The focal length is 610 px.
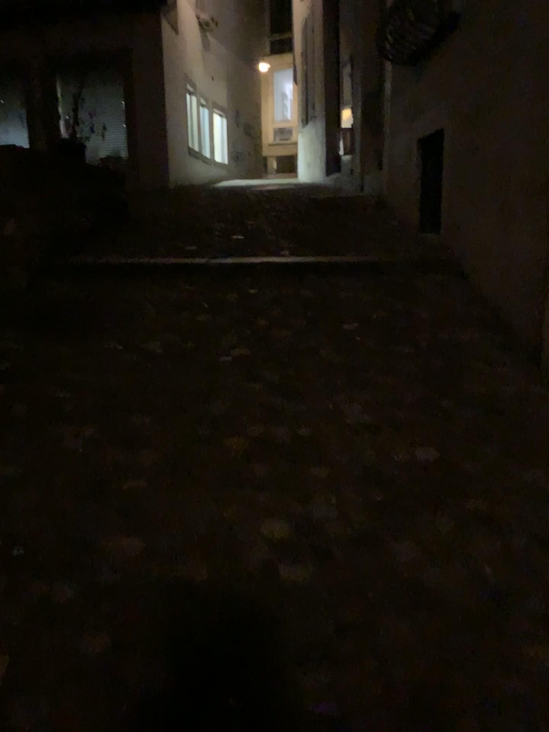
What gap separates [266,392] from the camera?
2600mm

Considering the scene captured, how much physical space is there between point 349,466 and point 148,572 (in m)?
0.78

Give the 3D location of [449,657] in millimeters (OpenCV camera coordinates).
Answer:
(409, 699, 1421)

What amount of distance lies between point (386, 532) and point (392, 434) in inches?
21.0

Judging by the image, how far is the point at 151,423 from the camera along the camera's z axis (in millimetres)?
2344

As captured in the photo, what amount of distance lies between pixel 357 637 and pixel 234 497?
0.62 m

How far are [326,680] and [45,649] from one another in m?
0.65

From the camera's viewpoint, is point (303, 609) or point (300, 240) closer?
point (303, 609)

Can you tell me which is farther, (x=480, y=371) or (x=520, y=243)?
(x=520, y=243)

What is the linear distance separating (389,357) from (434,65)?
2.78 meters

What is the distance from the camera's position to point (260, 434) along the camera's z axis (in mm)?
2299

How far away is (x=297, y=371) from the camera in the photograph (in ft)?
9.09

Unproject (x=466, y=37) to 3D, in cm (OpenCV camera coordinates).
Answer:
(120, -200, 379)

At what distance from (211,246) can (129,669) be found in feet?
12.1

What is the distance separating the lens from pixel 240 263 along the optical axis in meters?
4.34

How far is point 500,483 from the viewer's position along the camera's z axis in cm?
198

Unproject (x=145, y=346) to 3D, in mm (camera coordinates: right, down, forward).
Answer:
(-631, -59, 3016)

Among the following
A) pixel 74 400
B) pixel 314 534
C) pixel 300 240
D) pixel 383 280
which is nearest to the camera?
pixel 314 534

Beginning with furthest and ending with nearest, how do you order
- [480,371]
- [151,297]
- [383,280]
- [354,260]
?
[354,260]
[383,280]
[151,297]
[480,371]

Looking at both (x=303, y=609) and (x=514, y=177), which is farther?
(x=514, y=177)

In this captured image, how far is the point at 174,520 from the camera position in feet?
6.07

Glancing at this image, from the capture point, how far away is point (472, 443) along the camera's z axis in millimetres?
2195

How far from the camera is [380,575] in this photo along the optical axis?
5.45 feet
